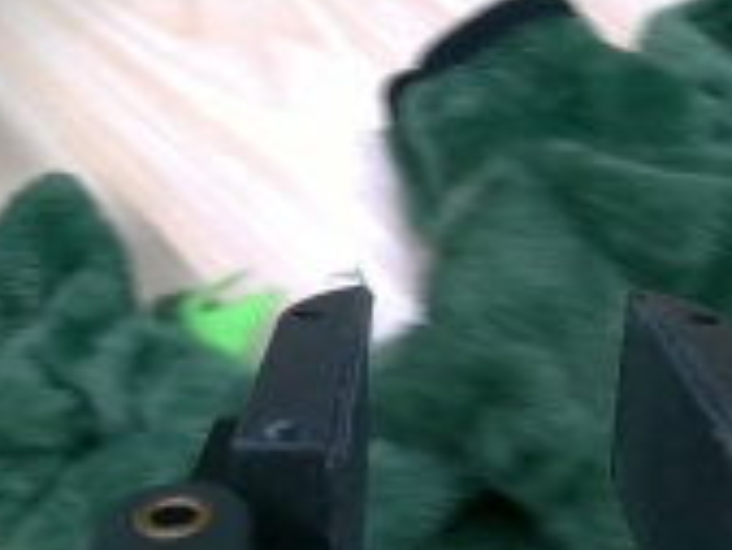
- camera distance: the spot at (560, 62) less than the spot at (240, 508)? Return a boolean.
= false
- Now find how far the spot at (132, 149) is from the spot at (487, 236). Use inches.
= 4.7
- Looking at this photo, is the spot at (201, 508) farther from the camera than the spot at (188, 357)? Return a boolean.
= false
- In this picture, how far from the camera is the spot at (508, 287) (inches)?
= 6.1
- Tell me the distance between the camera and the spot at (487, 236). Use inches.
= 6.5
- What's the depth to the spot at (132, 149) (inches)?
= 9.7
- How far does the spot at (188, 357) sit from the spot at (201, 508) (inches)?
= 4.6
